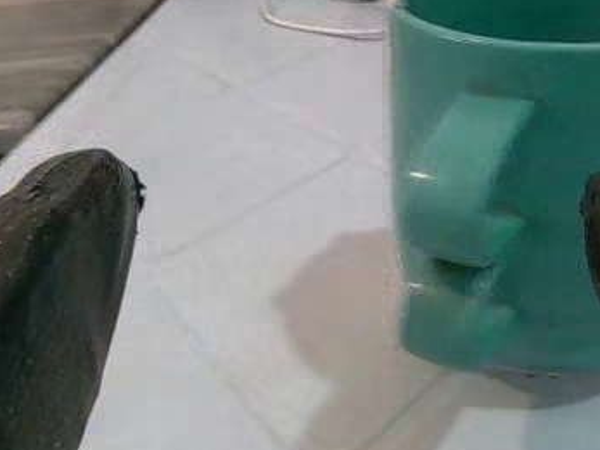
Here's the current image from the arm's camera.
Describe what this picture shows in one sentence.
A teal mug stands on a white surface marked with faint lines, casting a shadow to its left, with dark gripper fingers at the left and right edges of the view.
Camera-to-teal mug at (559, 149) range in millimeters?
141 millimetres
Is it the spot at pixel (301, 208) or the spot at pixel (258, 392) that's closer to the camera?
The spot at pixel (258, 392)
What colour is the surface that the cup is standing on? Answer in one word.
White
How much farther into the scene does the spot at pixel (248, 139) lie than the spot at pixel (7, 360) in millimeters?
267 millimetres
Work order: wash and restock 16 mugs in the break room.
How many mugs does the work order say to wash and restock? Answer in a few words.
16 mugs
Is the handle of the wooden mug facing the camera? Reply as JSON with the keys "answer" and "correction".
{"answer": "yes", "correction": "The mug is not wooden; it looks like smooth, glossy plastic or ceramic."}
